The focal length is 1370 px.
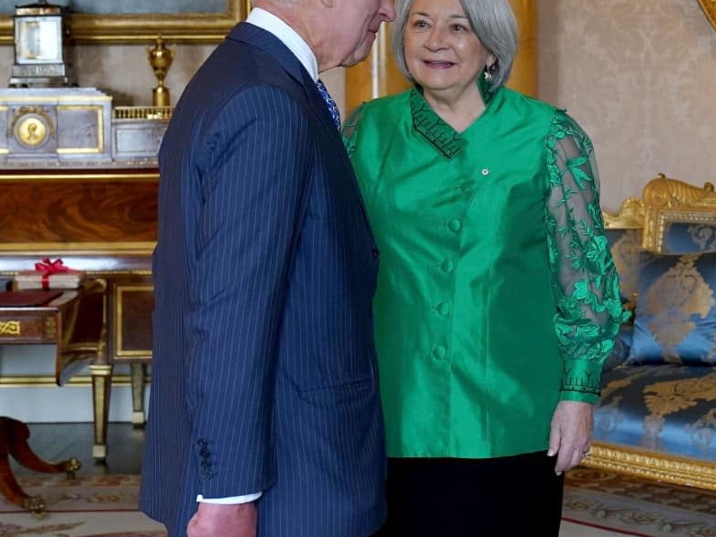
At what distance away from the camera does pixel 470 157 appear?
2.19m

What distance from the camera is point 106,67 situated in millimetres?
6211

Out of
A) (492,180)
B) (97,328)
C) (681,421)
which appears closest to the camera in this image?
(492,180)

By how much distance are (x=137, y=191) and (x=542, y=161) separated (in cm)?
416

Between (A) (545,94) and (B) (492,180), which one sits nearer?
(B) (492,180)

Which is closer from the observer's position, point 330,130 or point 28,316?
point 330,130

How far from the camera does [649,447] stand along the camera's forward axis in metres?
4.19

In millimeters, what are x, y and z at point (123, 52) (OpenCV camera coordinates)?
(-1051, -968, 6202)

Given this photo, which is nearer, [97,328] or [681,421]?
[681,421]

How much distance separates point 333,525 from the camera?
67.0 inches

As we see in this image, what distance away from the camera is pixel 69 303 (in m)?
4.83

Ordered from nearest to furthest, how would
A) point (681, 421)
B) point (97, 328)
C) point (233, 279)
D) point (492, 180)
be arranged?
point (233, 279), point (492, 180), point (681, 421), point (97, 328)

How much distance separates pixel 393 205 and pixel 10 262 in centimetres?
417

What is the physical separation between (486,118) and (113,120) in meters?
3.74

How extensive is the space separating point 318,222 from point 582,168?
684 millimetres

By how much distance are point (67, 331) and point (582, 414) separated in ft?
10.0

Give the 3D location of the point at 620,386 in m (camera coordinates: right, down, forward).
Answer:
(0.84, 0.38, 4.39)

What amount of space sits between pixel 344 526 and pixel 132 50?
4.78 metres

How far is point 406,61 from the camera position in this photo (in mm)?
2271

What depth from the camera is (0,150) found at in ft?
18.8

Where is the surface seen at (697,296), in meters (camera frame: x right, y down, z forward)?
(1.16, 0.09, 4.66)

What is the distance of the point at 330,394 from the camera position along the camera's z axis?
1695mm

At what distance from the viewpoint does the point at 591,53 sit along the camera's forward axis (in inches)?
239
